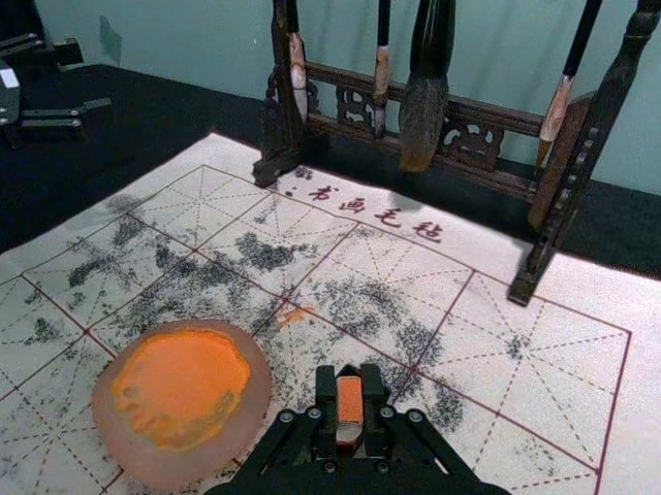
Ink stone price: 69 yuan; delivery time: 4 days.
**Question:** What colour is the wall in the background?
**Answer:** The wall is a pale blue-green.

**Question:** Quick check: how far is the block at x=350, y=398 from the surface at x=290, y=453? Give it in centimeters. A rough figure will do. Spell it out.
**Answer:** four centimetres

**Question:** What's the range from the camera to the surface at x=290, y=453? Give it in centimeters. A rough figure will do. Spell it out.
**Answer:** twelve centimetres

**Question:** Tell me whether the surface at x=123, y=462 is closer to the camera than the surface at x=288, y=149.
**Answer:** yes

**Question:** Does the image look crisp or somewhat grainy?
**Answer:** Somewhat grainy.

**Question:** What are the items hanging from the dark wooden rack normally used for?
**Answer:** They are brushes, normally used for calligraphy or painting with ink.

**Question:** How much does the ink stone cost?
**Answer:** 69 yuan.

**Question:** Give me the range from the camera to the block at x=350, y=398. Give it in centimeters. A rough figure will do. Spell it out.
**Answer:** fifteen centimetres

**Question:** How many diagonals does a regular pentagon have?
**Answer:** A regular pentagon has five diagonals.

